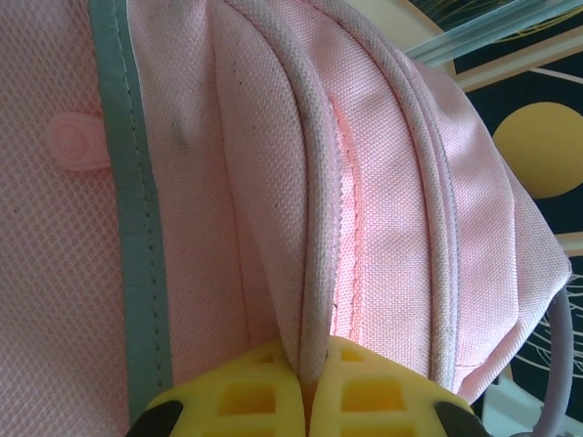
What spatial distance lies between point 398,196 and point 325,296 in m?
0.04

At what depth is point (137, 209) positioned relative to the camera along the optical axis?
9.2cm

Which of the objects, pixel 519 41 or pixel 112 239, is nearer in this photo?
pixel 112 239

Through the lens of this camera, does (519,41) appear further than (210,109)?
Yes

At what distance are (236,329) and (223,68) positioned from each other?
0.06 meters

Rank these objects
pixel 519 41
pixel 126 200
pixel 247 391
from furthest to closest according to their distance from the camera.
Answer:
pixel 519 41, pixel 126 200, pixel 247 391

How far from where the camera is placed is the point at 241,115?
8.6 cm

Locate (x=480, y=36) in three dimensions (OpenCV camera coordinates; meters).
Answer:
(0.369, -0.355, 0.745)

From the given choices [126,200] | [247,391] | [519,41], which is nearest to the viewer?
[247,391]

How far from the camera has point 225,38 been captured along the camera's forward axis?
0.288 feet

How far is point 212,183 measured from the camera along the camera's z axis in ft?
0.31

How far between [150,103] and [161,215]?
0.03 meters

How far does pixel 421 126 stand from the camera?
0.349 feet

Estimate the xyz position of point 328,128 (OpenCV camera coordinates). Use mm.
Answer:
(8, -19, 80)

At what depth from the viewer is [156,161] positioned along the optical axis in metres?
0.09

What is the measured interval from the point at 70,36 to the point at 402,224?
95 mm

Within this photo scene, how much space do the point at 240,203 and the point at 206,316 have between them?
30mm

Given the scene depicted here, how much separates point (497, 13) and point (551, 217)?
39.2 centimetres

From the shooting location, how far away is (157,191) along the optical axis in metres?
0.09

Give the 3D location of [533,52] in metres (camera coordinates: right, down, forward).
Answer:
(0.448, -0.308, 0.704)

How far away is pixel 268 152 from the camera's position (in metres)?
0.08

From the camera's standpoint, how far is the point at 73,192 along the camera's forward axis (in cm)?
9.3

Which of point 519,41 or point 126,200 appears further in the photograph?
point 519,41
